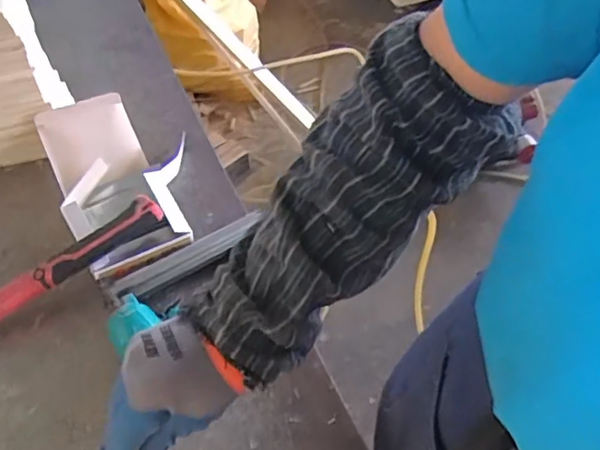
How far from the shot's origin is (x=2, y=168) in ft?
2.614

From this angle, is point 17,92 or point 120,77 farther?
point 120,77

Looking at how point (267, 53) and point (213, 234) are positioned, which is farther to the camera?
point (267, 53)

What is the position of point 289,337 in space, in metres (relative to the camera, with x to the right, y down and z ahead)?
(-0.007, 0.081, 0.421)

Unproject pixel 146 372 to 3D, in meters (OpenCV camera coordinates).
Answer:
(-0.107, 0.103, 0.403)

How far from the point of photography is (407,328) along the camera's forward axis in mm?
1395

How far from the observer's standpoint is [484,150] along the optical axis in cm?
41.8

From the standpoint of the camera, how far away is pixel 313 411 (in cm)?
60.2

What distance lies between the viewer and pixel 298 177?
0.431 meters

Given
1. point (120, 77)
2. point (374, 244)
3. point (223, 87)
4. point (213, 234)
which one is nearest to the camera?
point (374, 244)

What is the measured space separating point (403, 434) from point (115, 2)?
0.961 m

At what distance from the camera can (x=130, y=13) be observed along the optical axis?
1.107 metres

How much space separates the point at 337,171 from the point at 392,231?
6.5 cm

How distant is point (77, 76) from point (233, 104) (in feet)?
3.592

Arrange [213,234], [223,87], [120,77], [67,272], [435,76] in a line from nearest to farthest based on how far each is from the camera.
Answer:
[435,76], [67,272], [213,234], [120,77], [223,87]

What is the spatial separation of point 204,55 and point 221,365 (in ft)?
4.756

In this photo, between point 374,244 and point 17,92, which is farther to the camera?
point 17,92

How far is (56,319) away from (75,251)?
0.083m

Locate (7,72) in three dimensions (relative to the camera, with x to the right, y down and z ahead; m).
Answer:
(-0.366, -0.191, 0.711)

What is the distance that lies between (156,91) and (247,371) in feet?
1.999

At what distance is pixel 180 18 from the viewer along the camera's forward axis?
5.242 feet

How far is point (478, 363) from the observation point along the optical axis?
43.4 centimetres

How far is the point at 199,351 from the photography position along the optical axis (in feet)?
1.345
